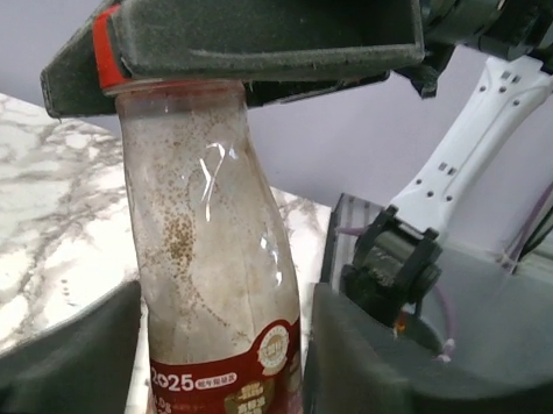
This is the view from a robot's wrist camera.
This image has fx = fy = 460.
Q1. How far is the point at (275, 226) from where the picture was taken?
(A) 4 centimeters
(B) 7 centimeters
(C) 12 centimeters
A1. C

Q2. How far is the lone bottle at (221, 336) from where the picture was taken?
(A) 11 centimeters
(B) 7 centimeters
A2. A

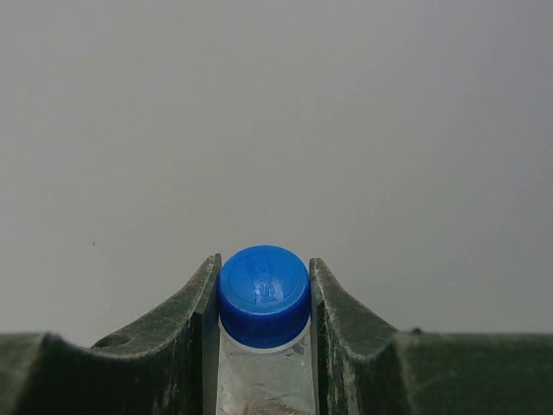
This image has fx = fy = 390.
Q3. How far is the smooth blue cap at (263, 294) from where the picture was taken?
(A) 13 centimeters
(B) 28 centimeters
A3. A

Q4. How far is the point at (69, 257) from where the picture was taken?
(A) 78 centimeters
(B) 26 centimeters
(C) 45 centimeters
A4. C

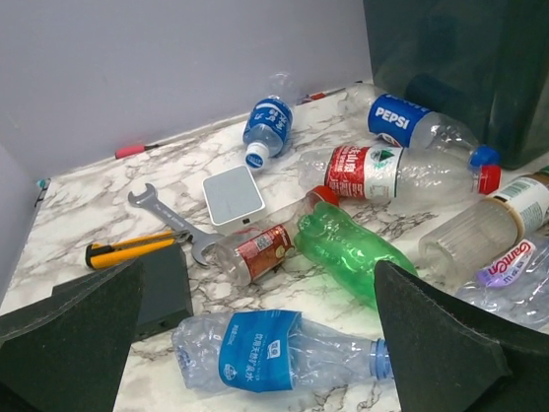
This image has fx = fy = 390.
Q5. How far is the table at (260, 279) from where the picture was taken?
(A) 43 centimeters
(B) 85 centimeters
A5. A

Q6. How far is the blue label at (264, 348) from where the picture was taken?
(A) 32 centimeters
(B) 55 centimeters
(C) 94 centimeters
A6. A

